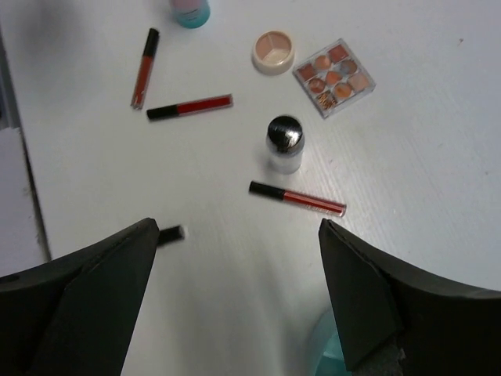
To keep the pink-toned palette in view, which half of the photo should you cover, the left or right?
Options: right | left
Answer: left
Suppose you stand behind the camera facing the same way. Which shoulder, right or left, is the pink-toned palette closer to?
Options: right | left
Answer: right
